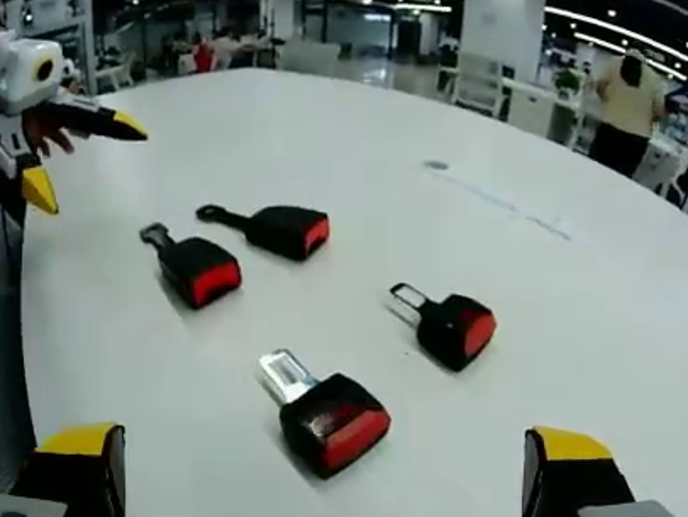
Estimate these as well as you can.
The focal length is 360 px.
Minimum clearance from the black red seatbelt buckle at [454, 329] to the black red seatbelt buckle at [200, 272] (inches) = 4.8
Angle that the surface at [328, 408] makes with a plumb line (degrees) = 86
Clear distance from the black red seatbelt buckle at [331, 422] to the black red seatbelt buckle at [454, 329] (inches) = 2.9
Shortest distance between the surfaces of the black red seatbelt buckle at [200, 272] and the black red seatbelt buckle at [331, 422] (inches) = 2.7
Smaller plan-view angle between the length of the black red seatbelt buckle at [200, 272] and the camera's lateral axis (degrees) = 35
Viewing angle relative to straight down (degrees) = 54
